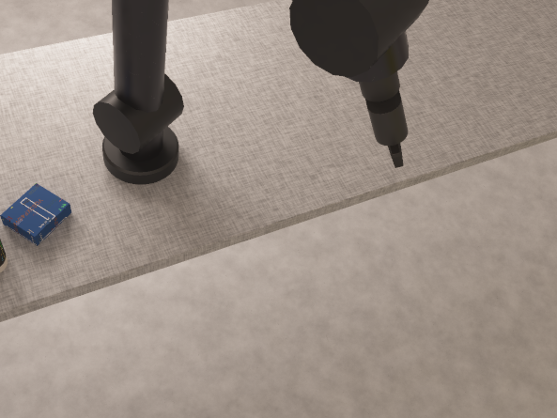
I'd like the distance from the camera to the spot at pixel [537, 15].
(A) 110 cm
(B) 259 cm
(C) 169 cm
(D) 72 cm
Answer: C
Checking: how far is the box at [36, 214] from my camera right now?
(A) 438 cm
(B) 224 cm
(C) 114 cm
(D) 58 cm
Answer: C
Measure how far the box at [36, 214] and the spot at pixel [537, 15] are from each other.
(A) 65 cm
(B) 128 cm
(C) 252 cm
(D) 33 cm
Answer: B
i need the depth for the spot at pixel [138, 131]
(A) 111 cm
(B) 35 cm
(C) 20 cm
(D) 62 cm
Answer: A
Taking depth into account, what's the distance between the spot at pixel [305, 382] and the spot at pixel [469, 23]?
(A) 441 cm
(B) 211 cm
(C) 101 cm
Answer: C
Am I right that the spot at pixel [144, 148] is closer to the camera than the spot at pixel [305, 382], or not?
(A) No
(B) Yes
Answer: B
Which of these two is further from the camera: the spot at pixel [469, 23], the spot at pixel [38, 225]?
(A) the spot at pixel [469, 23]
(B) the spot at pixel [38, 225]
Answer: A
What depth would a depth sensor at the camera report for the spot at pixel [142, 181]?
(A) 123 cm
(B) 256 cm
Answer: A
